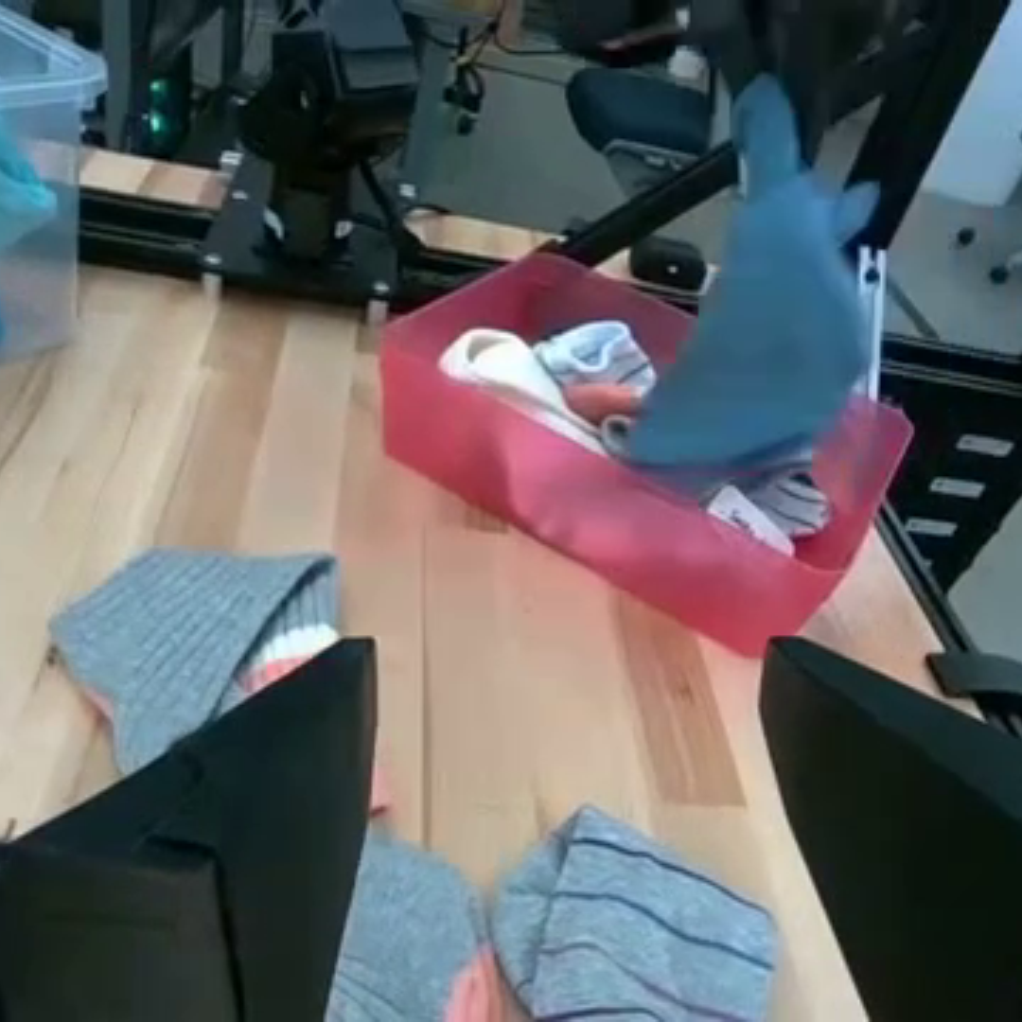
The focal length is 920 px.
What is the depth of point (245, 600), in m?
0.363
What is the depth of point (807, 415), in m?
0.406
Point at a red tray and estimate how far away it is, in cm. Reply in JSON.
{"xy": [742, 591], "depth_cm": 42.1}
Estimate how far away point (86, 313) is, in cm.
53.7
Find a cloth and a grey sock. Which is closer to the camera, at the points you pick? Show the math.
Cloth: at (628, 938), depth ≈ 29.1 cm
Grey sock: at (157, 637), depth ≈ 34.8 cm
Comparison: 29.1 < 34.8
Answer: cloth
